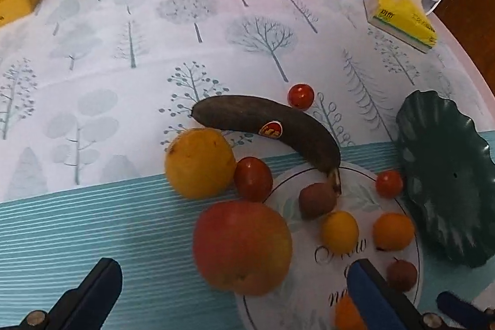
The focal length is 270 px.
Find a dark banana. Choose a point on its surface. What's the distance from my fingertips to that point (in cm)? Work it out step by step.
Where the fingertips would meet: pixel (230, 255), depth ≈ 13.1 cm
Dark banana: pixel (258, 115), depth ≈ 22.9 cm
Ahead = object depth - fingertip depth = 22.9 - 13.1 = 9.8 cm
Right of the fingertips ≈ 2.4 cm
Down from the fingertips ≈ -9.5 cm
Total distance = √(ahead² + right² + down²) = √(9.8² + 2.4² + (-9.5)²) = 13.9 cm
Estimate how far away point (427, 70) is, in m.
0.35
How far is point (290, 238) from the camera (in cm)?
17.5
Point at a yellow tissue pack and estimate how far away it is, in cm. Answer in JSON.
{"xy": [393, 6], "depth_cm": 32.6}
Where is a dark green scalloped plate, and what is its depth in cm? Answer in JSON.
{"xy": [452, 173], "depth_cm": 27.1}
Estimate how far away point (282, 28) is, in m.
0.32
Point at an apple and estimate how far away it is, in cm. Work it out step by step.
Position in the image: (241, 239)
Edges: (193, 241), (292, 253)
Apparent size = √((292 - 193)² + (253 - 241)²) = 100 px
Actual size ≈ 6.4 cm
Distance = focal length × actual size / apparent size = 270 × 6.4 / 100 = 17.3 cm
